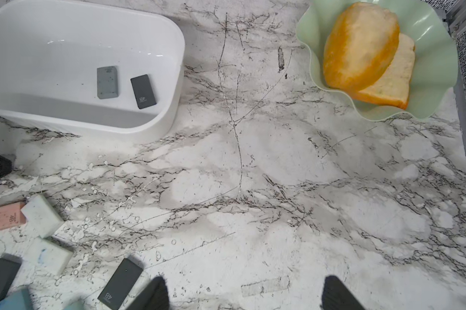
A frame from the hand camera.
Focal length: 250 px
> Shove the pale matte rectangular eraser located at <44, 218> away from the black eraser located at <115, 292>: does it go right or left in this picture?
left
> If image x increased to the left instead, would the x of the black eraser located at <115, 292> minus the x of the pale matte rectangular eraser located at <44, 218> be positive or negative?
negative
